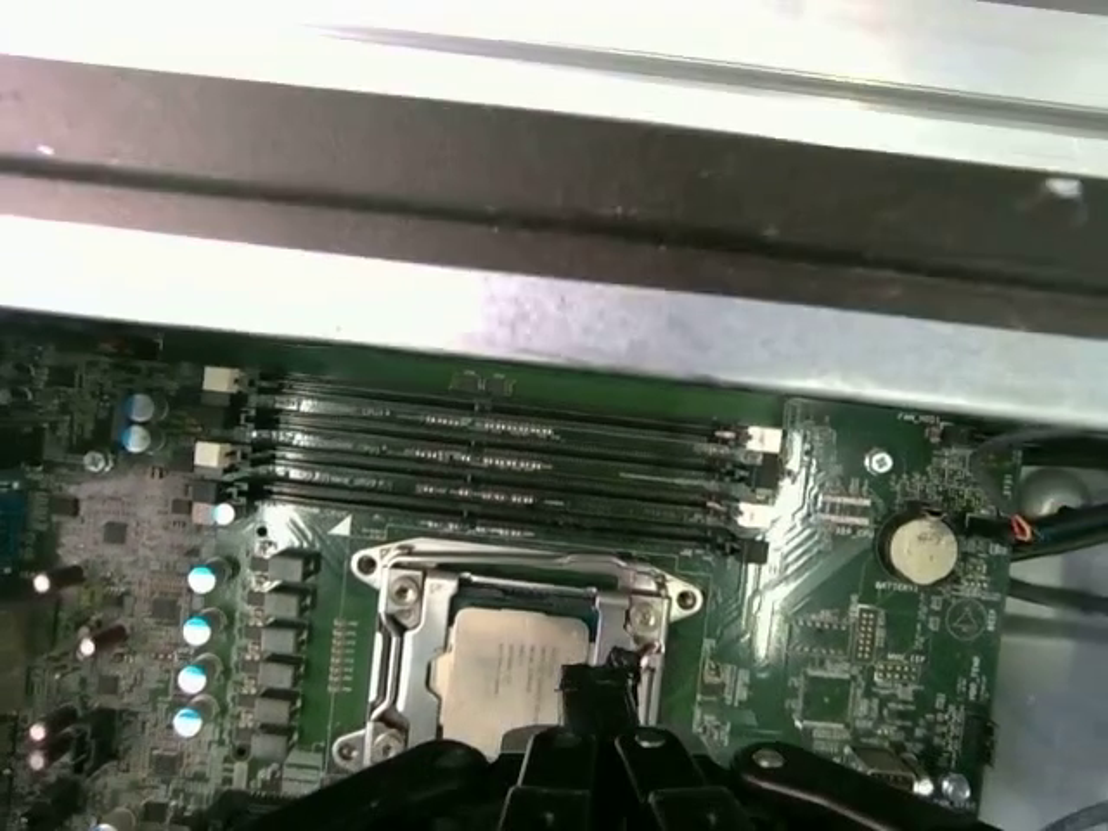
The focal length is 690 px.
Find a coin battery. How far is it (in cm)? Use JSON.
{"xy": [918, 547], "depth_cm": 19.8}
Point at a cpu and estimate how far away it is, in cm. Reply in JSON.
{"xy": [499, 665], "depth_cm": 19.5}
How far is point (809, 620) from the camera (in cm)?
20.4
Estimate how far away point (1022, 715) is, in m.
0.219
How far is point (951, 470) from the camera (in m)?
0.204
